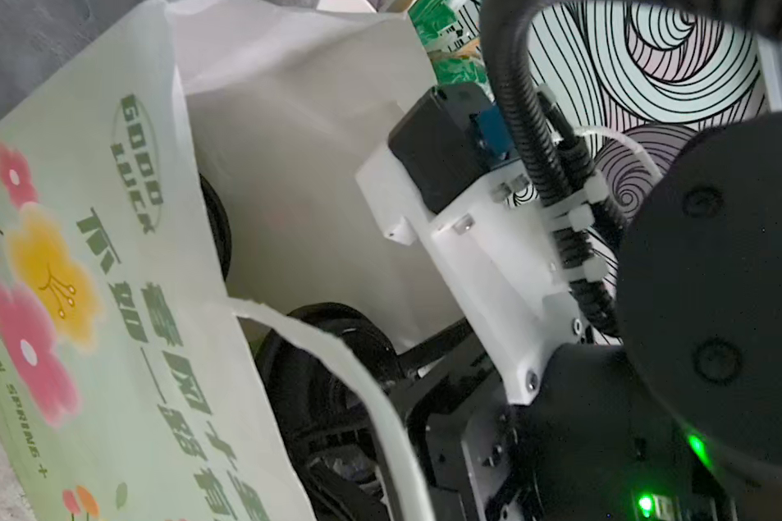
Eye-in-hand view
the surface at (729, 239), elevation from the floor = 37 centimetres.
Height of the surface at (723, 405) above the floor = 37 centimetres.
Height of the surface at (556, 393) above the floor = 32 centimetres.
